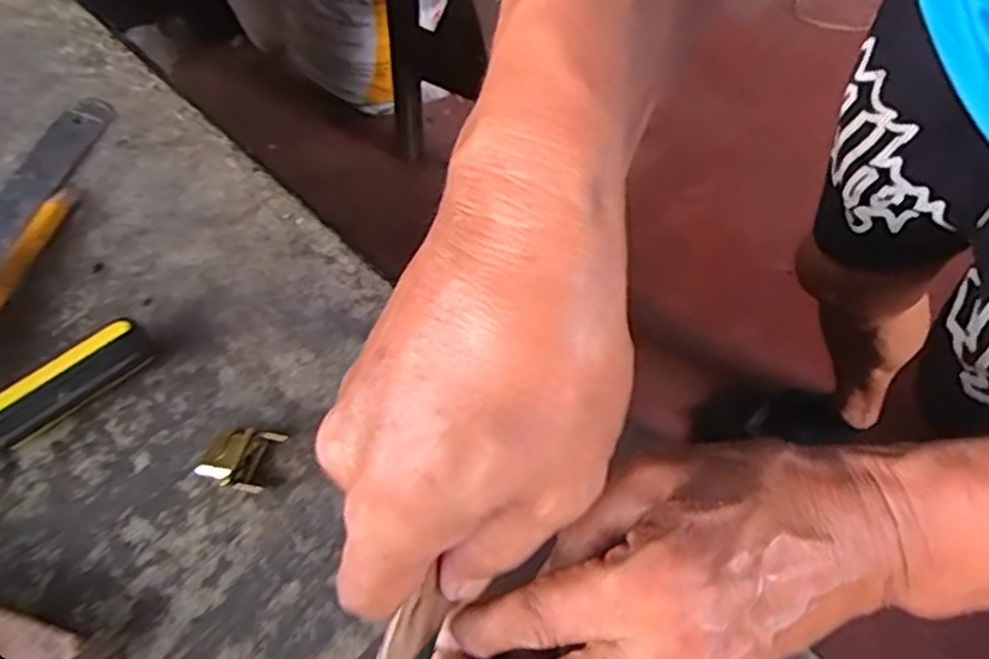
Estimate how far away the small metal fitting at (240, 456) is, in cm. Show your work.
Edges: (199, 460), (265, 486)
True size ≈ 2.8 cm
Size in the image = √((265 - 199)² + (486 - 460)²) = 71 px
Focal length ≈ 770 px
Distance from the camera = focal length · true size / size in the image = 770 · 2.8 / 71 = 30.4 cm
